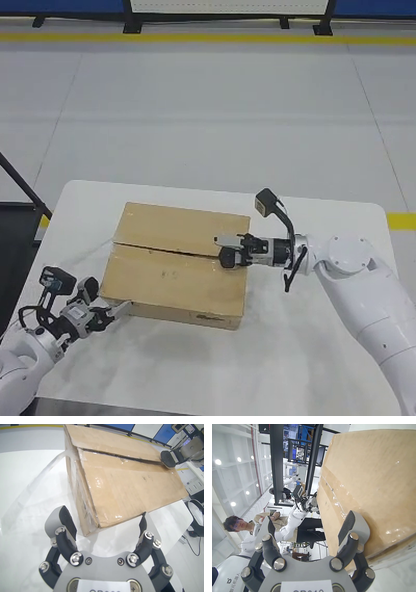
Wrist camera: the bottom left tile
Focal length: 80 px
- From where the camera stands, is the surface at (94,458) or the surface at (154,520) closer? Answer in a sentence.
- It's the surface at (94,458).
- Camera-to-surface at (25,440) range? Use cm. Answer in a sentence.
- I'd say 103.2 centimeters.
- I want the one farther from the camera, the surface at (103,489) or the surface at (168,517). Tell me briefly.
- Looks like the surface at (168,517).
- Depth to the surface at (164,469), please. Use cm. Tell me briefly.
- Maybe 21.6 centimeters.
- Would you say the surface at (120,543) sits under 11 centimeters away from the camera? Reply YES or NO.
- NO
